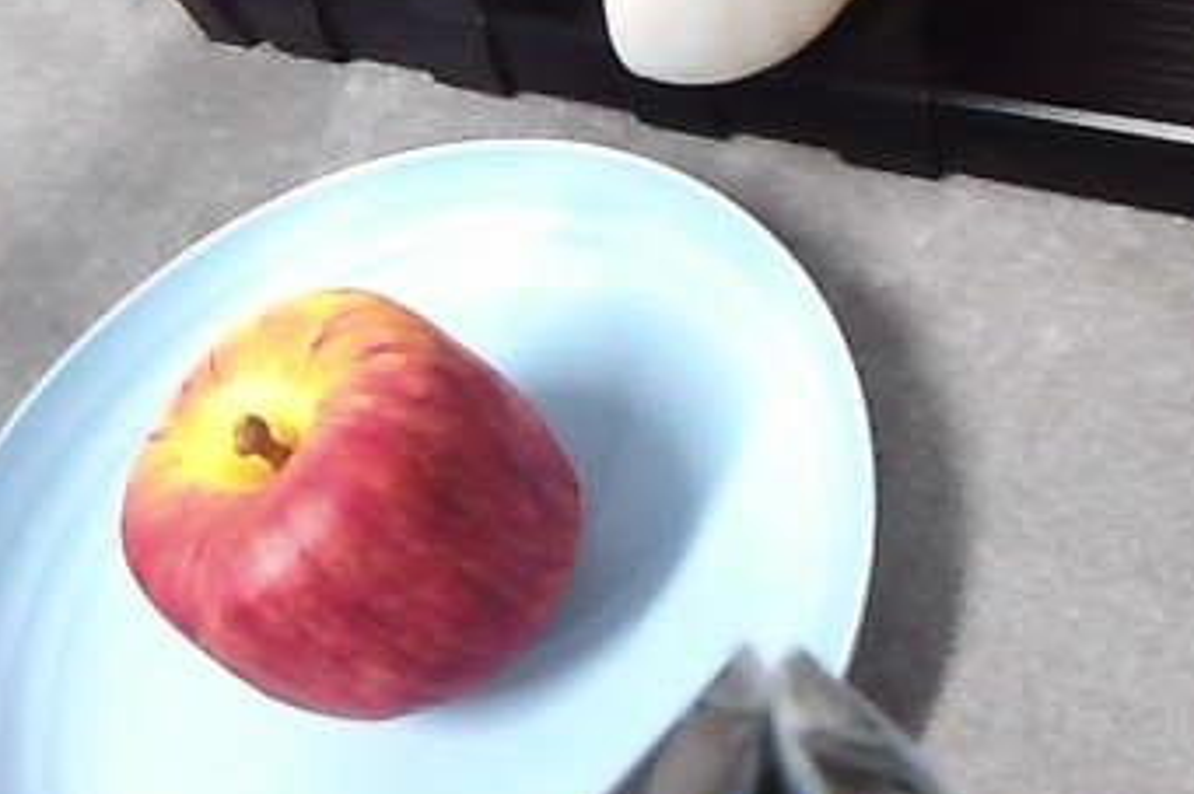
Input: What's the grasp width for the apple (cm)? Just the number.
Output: 7.5
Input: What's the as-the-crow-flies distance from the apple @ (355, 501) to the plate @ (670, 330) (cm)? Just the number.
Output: 9.4
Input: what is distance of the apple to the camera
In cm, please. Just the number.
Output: 24.8
